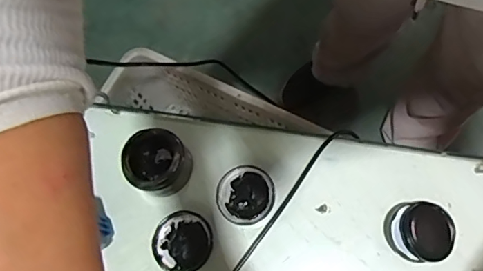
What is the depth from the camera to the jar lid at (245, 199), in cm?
53.6
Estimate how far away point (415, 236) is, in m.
0.493
